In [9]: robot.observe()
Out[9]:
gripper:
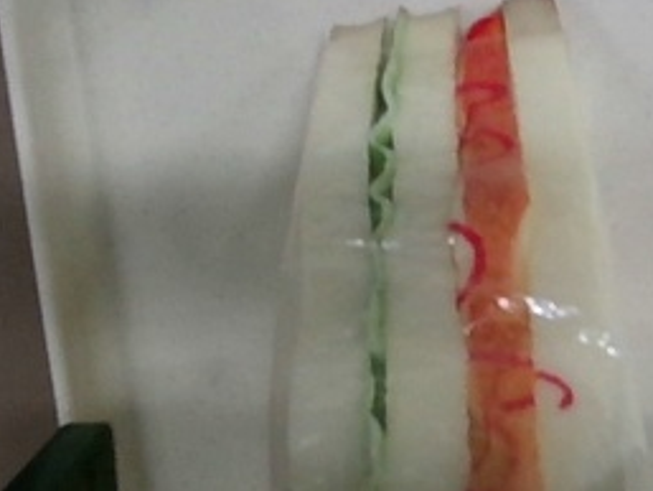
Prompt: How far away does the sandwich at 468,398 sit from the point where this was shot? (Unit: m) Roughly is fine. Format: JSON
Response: {"result_m": 0.15}

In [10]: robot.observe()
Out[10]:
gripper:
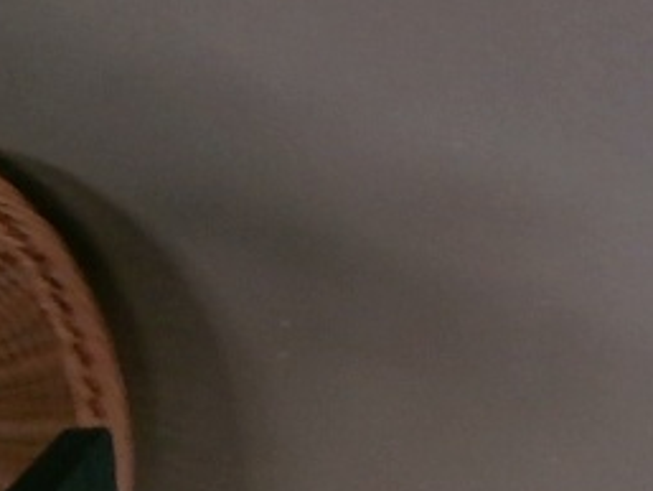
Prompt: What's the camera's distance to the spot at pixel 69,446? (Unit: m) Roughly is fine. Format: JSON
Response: {"result_m": 0.15}

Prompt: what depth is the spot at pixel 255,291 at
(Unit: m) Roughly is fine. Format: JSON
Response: {"result_m": 0.45}

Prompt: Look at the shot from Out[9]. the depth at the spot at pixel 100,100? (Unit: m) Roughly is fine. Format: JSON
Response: {"result_m": 0.22}

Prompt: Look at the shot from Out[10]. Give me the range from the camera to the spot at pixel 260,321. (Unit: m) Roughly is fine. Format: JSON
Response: {"result_m": 0.45}

